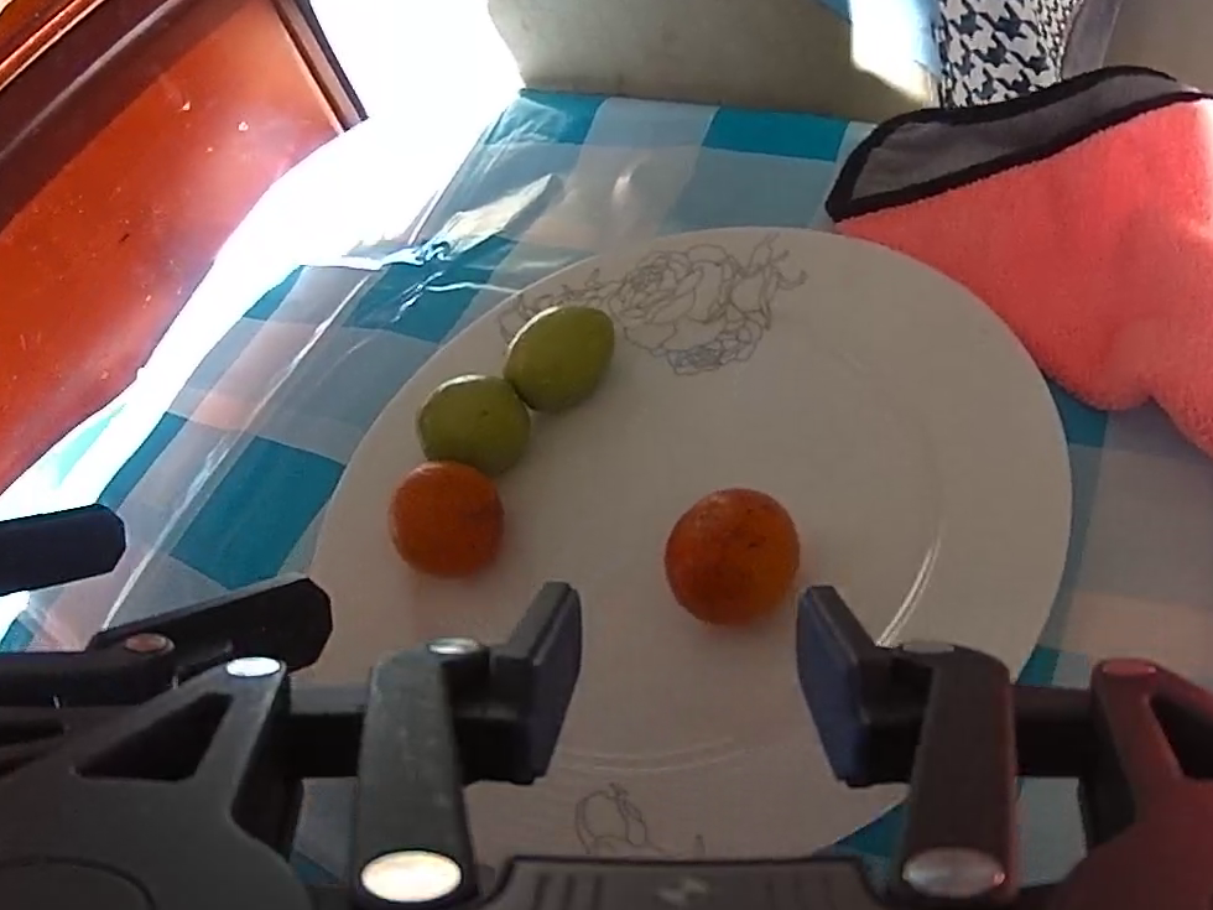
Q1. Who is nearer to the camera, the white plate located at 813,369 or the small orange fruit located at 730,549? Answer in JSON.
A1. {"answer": "small orange fruit"}

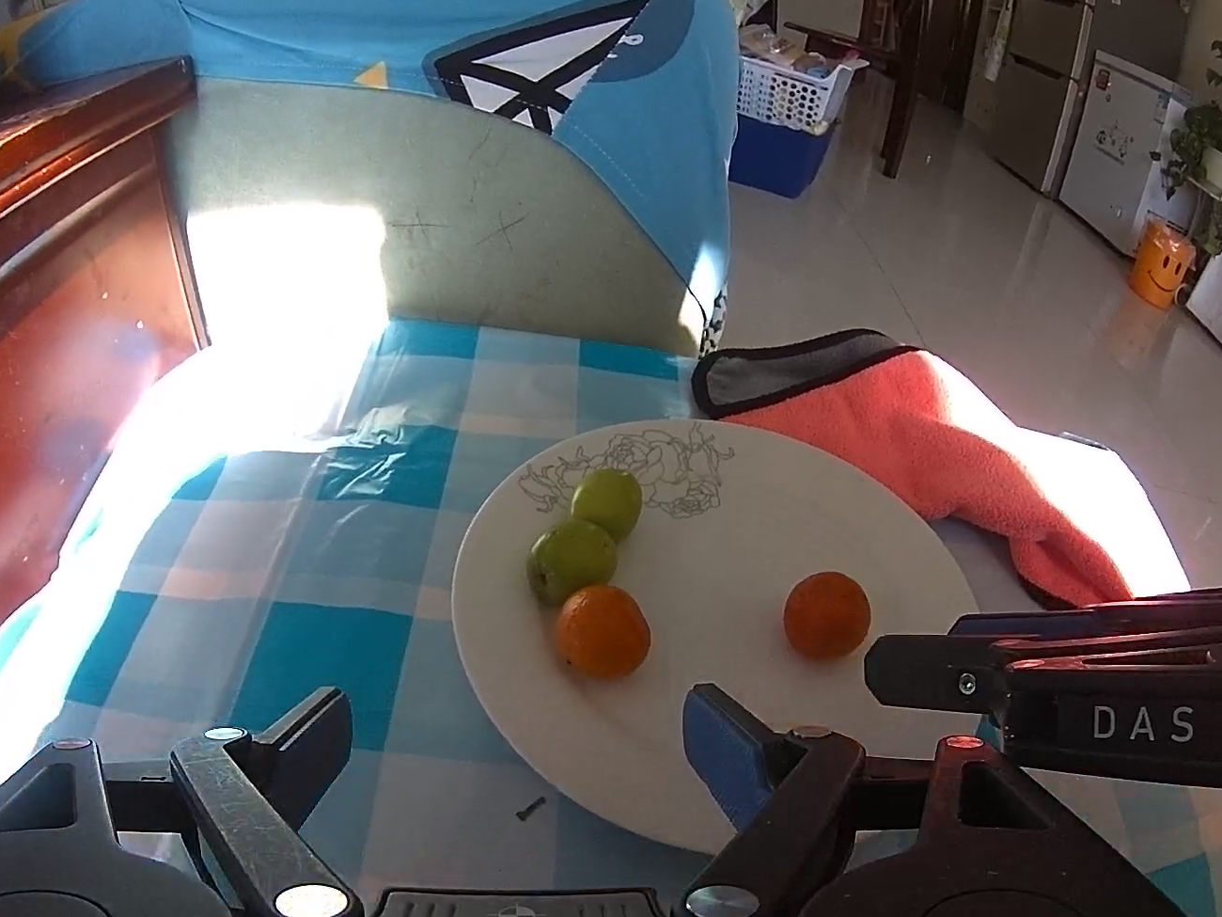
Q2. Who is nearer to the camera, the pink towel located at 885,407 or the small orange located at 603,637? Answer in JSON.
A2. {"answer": "small orange"}

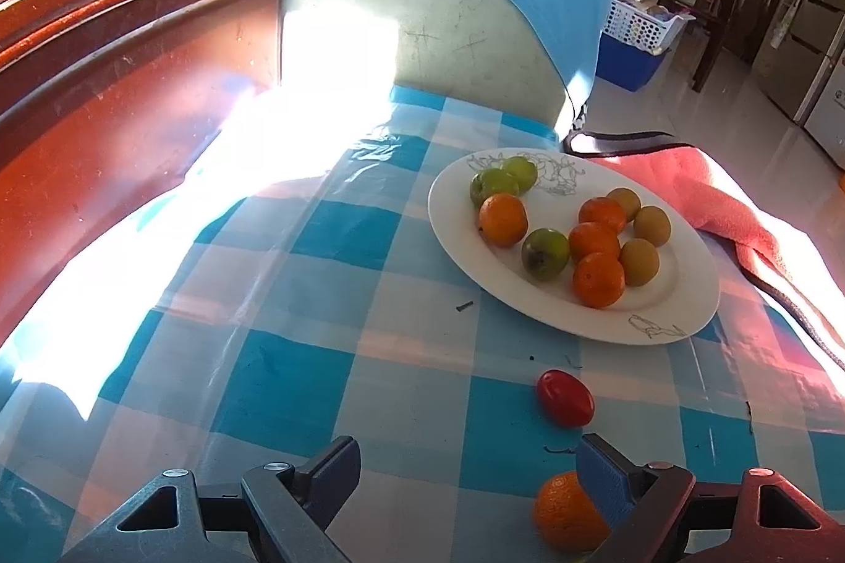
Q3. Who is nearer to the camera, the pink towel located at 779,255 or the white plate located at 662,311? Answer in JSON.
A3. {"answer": "white plate"}

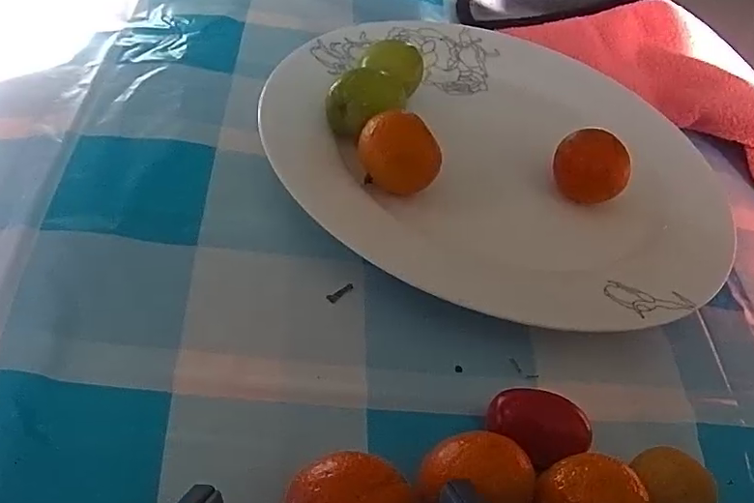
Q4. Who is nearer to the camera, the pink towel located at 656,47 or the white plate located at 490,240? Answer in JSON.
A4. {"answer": "white plate"}

